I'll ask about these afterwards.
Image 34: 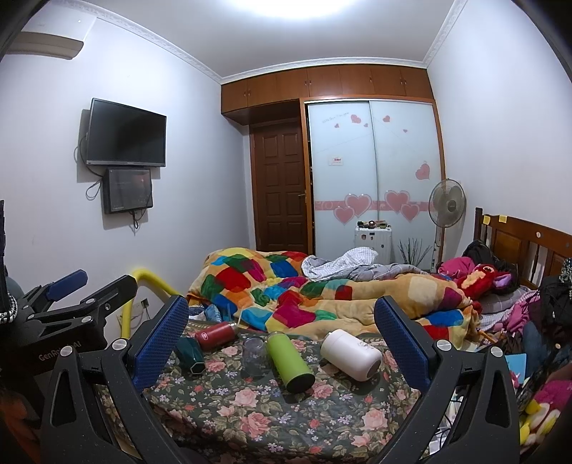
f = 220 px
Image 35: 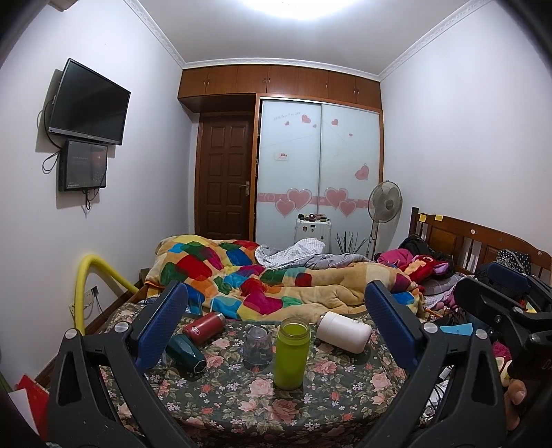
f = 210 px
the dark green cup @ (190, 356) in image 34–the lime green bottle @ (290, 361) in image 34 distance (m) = 0.24
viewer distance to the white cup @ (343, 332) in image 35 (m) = 0.46
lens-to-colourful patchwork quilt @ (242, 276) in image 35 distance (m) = 1.05
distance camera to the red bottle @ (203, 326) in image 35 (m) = 0.48
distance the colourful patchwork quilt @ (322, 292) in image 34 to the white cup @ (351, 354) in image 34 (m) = 0.59
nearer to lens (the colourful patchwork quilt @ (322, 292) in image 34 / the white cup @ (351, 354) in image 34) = white cup
